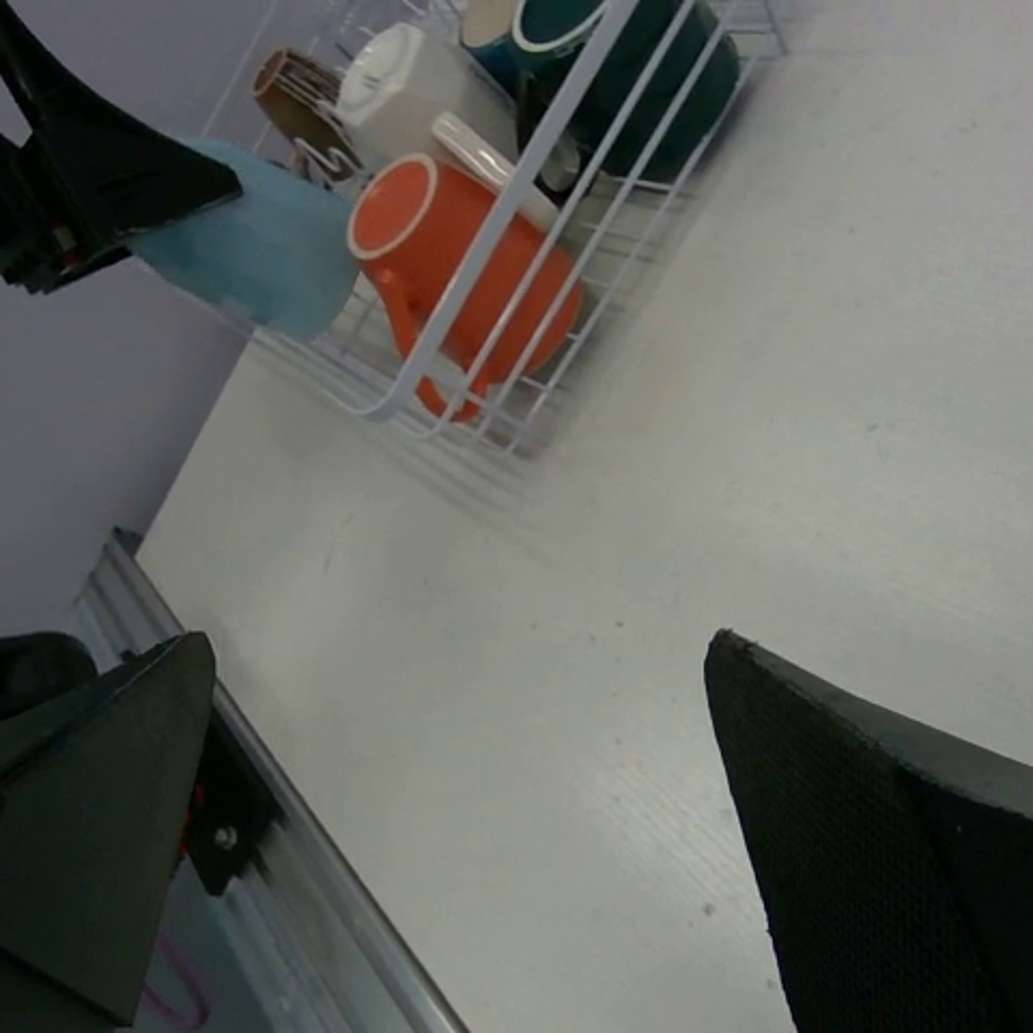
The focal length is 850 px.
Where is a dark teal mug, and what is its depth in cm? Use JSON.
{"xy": [558, 41], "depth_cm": 37.8}
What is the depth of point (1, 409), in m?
0.691
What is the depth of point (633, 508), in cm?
39.8
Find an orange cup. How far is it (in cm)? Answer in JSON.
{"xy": [418, 216], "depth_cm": 37.2}
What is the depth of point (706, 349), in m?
0.399
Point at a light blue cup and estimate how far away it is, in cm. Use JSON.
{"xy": [265, 257], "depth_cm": 42.2}
